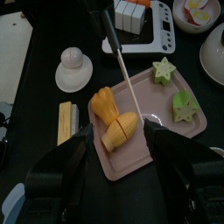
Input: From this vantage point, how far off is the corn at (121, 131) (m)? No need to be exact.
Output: 0.24 meters
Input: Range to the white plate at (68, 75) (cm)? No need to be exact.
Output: 34 centimeters
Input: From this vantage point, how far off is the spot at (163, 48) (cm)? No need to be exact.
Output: 32 centimeters
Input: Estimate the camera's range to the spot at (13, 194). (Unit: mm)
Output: 203 millimeters
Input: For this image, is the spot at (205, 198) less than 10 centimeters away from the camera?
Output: Yes
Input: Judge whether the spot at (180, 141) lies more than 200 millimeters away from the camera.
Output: No
